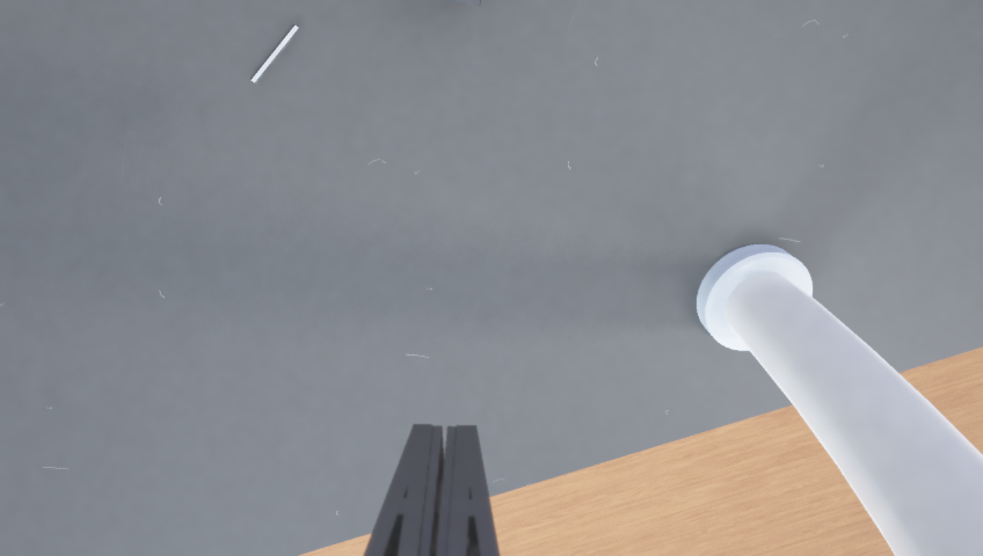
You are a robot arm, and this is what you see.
> how far from the point at x=170, y=175 are the gripper tips right now
Answer in cm.
approx 36.4 centimeters
> What is the projected distance from the fingertips to the driver bit along the approach direction, in cm?
30.6 centimeters forward.
> Is 20 centimeters more than the distance from the fingertips to the point at x=711, y=39?
No
> how far left-right is the point at x=391, y=452 relative to the hand
Answer in cm.
Maybe 8.2 centimeters to the left.
> Would the point at x=391, y=452 remain out ahead of the end effector after it moves 60 centimeters forward?
No
> Give me the side offset to the driver bit, measured from the fingertips. Answer in cm.
For the driver bit: 13.2 centimeters to the left.
